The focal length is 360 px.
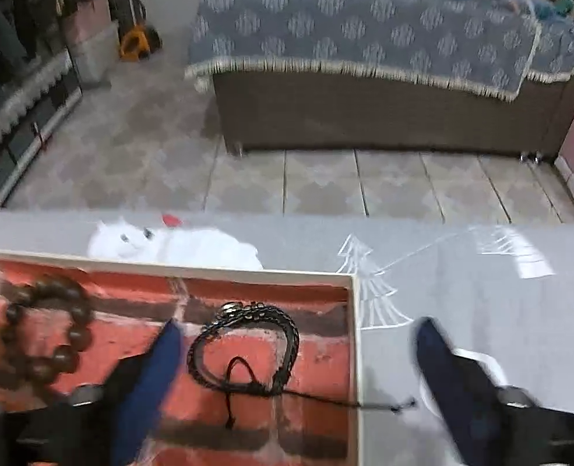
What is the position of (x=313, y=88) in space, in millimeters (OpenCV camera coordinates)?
(96, -540, 1273)

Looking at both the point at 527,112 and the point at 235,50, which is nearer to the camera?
the point at 235,50

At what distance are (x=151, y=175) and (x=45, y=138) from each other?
959 mm

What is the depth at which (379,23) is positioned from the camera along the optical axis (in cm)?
105.6

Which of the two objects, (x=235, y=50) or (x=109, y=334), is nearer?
(x=109, y=334)

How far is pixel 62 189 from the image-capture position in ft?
4.912

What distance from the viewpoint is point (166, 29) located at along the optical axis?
2.845 metres

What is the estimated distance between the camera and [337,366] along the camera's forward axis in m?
0.210

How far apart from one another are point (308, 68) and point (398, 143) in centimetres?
51.8

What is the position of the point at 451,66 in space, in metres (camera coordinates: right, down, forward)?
(0.615, -0.626, 1.145)

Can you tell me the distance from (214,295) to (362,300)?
0.334 feet

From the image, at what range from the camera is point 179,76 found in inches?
86.88

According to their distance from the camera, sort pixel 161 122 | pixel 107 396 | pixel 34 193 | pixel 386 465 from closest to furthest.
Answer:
pixel 107 396, pixel 386 465, pixel 34 193, pixel 161 122

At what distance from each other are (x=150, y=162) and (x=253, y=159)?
0.490 metres

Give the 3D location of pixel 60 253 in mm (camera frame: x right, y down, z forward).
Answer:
(-204, 18, 279)

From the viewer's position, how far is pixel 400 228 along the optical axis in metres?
0.281

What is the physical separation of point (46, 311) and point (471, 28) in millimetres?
1413

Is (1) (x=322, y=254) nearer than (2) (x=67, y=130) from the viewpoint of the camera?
Yes

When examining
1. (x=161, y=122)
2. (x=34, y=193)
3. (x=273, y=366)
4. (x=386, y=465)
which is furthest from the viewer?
(x=161, y=122)

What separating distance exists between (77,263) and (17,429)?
0.198 meters

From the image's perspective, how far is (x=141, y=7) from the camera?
239.3 centimetres

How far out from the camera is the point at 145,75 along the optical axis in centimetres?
227.9

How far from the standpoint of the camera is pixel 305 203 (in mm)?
1365
